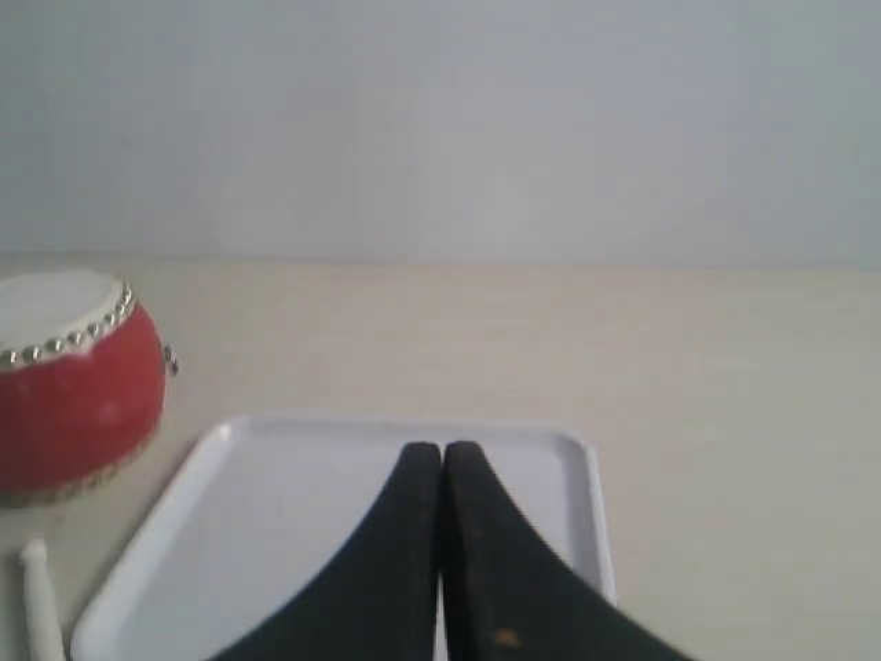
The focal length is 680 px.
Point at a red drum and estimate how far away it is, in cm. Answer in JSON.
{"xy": [69, 379], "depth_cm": 39.5}
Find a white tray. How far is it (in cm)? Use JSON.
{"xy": [208, 470], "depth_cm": 44.4}
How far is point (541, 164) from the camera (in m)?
0.638
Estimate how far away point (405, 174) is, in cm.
65.7
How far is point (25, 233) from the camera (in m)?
0.737
